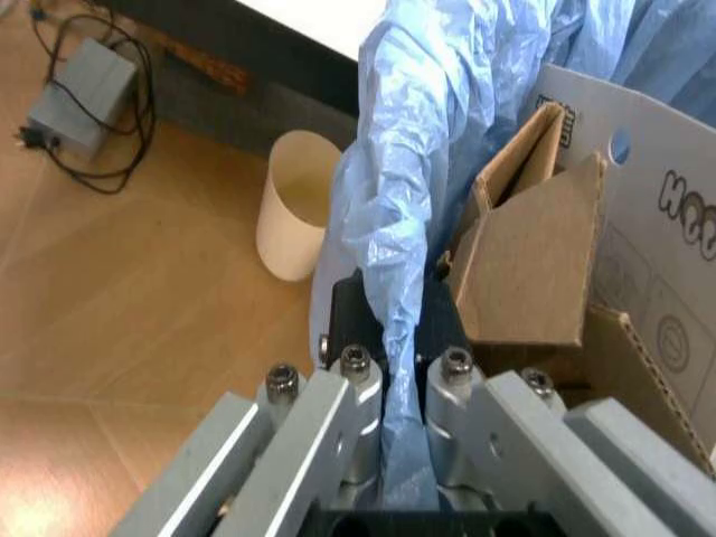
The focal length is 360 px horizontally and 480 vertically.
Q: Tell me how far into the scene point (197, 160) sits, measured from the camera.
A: 101.6 cm.
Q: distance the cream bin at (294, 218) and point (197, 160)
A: 40.6 cm.
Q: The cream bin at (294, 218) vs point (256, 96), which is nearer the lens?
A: The cream bin at (294, 218).
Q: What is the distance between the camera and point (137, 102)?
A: 99.4 cm.
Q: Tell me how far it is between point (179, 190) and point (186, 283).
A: 20.7 cm.
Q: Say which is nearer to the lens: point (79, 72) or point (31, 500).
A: Point (31, 500).
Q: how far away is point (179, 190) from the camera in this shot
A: 96.2 cm.
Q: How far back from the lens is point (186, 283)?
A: 88.3 cm.
